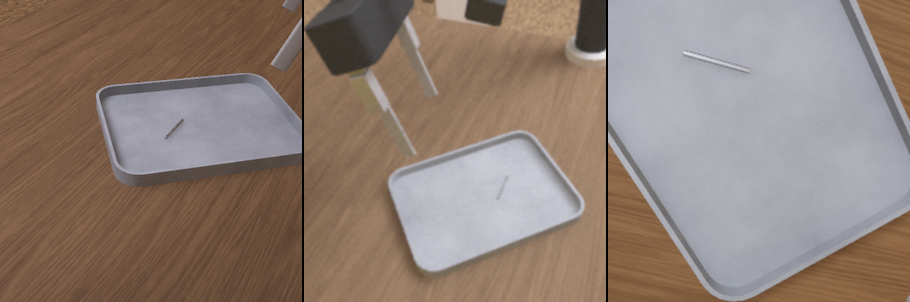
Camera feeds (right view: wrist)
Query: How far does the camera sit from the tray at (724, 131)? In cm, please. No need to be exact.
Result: 25
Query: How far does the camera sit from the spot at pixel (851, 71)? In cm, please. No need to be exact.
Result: 26
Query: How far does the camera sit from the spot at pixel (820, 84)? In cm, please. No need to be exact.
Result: 25
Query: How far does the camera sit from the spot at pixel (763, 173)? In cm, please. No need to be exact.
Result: 26
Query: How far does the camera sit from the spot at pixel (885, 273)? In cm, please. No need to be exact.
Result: 28
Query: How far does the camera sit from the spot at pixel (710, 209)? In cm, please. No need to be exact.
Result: 26
